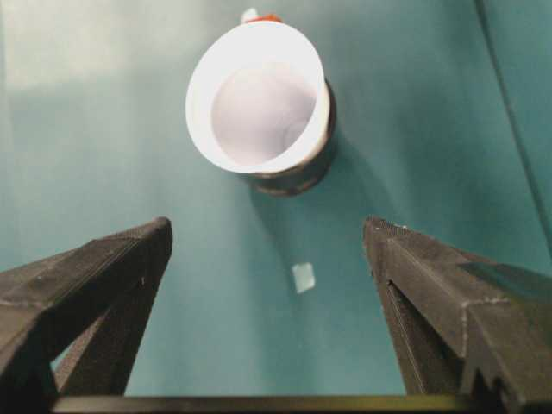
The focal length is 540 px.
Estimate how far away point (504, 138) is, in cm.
34.3
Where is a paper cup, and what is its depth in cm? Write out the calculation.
Position in the image: (261, 103)
Opposite edges: (260, 21), (260, 190)
Size in pixels = 190 - 21 = 169 px
Physical size ≈ 10.0 cm
Depth = focal length × physical size / size in pixels = 540 × 10.0 / 169 = 32.0 cm
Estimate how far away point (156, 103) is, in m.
0.378
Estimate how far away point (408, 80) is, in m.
0.358
